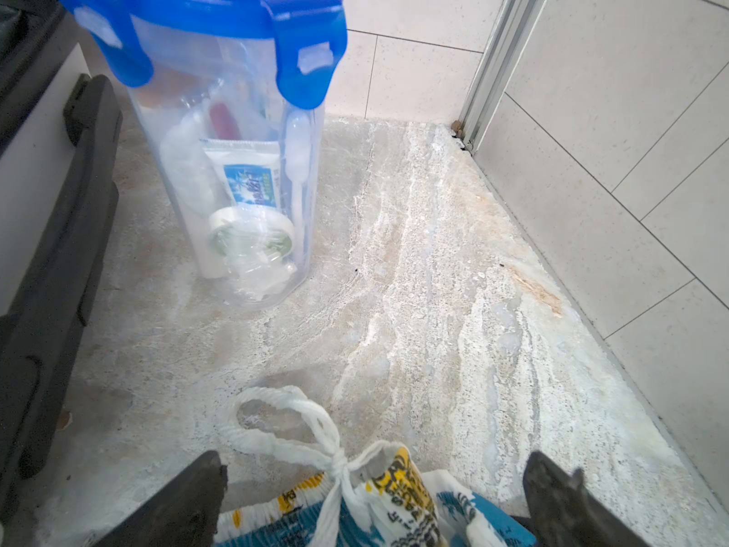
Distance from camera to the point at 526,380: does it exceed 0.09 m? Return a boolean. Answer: true
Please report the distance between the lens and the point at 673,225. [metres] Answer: about 0.246 m
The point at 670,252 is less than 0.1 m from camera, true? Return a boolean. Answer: false
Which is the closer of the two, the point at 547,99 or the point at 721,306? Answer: the point at 721,306
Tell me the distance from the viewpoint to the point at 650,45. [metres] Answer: about 0.260 m
